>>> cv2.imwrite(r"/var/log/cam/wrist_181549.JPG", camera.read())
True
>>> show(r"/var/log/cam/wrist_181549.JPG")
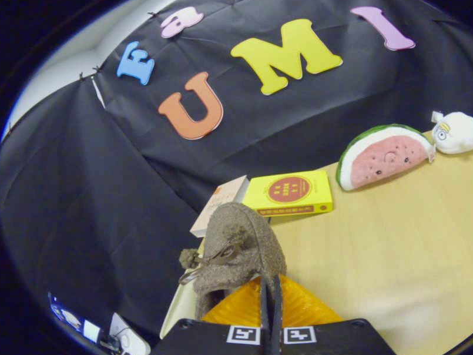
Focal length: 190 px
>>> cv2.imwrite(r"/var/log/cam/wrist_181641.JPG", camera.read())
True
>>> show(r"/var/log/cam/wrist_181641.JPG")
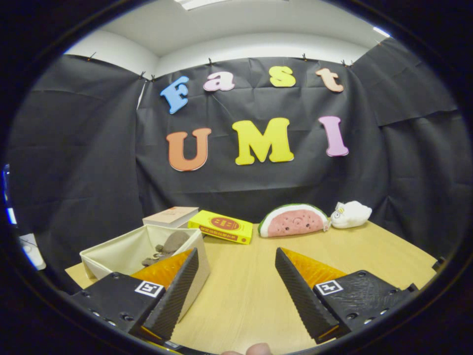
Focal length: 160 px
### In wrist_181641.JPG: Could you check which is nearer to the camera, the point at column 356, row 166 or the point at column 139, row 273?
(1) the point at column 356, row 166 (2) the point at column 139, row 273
(2) the point at column 139, row 273

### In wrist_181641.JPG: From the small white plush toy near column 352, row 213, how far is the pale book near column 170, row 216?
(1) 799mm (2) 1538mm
(1) 799mm

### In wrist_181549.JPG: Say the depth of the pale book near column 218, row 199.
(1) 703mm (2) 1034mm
(1) 703mm

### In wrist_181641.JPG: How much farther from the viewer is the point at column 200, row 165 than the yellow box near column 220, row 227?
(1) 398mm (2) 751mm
(1) 398mm

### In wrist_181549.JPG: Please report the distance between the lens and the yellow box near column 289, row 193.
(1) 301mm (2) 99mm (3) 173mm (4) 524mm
(4) 524mm

